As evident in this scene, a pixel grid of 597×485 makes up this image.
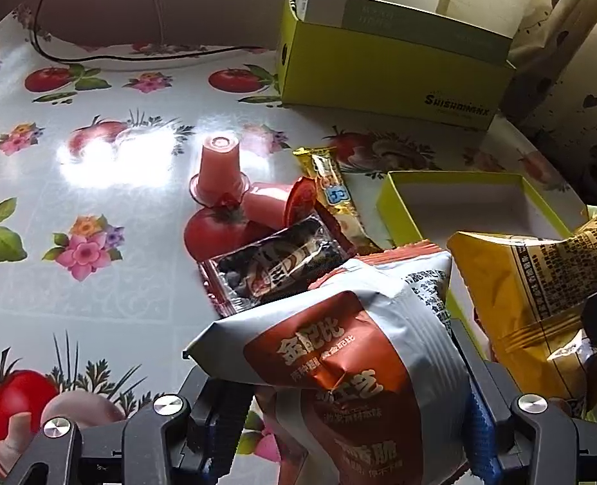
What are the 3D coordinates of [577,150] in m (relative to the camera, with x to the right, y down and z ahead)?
(0.683, -0.225, 0.781)

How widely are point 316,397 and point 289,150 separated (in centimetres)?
29.8

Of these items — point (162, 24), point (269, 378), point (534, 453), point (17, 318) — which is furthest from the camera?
point (162, 24)

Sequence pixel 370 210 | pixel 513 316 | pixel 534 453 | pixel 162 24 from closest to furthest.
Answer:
pixel 534 453 → pixel 513 316 → pixel 370 210 → pixel 162 24

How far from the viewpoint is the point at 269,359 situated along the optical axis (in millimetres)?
80

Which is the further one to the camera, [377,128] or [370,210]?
[377,128]

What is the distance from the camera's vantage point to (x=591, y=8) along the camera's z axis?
48.9 centimetres

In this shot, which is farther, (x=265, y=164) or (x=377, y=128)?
(x=377, y=128)

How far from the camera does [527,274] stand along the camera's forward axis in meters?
0.125

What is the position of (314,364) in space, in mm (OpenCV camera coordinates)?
(3, 25, 79)

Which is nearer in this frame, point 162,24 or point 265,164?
point 265,164

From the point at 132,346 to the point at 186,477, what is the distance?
0.506ft

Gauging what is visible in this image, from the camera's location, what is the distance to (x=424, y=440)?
7.6cm

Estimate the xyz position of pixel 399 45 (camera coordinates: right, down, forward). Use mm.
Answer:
(102, -206, 368)

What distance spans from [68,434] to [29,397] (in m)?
0.146

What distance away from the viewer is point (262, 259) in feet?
0.802

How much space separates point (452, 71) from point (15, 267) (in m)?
0.458

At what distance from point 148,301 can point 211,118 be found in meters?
0.214

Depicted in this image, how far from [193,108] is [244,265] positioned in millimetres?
215

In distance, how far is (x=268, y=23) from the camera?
597 mm

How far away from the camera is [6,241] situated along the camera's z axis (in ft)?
0.755

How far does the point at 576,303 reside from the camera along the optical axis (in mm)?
115

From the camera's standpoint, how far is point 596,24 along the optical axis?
559 mm
